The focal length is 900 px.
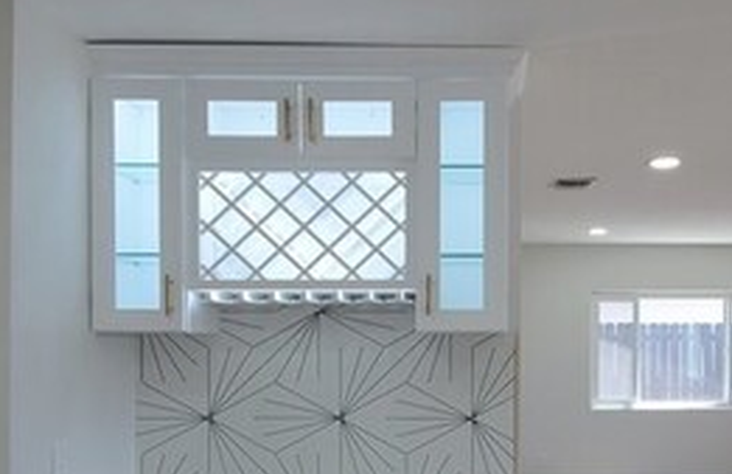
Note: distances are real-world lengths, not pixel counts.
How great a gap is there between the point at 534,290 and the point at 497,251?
5.71 metres

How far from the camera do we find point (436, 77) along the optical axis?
3010 mm

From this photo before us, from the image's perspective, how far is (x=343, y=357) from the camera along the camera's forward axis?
10.9 ft

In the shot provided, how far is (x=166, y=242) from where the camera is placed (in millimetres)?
3063

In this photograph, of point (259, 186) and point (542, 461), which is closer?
point (259, 186)

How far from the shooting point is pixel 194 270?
3.07m

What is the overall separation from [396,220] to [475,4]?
754mm

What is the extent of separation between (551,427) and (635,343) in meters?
1.16

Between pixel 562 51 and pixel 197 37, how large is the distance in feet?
3.84

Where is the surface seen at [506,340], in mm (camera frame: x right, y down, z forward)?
(511, 377, 3197)

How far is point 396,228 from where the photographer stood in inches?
118

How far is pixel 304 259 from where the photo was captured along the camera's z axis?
3.03 metres

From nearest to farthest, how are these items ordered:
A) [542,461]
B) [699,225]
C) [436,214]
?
[436,214]
[699,225]
[542,461]

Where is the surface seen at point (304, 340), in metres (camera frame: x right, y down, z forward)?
(-0.22, 0.39, 3.35)

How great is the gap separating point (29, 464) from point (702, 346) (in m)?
7.10

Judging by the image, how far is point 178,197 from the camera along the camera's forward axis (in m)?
3.07

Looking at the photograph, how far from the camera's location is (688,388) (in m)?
8.36

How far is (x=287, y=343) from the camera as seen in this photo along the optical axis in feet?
11.0

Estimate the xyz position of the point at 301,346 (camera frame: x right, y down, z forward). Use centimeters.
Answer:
(-23, 41, 334)

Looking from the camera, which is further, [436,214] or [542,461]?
[542,461]

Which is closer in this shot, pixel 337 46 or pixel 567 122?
pixel 337 46

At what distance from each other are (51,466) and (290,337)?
3.01ft

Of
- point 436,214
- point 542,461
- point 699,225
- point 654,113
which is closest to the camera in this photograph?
point 436,214
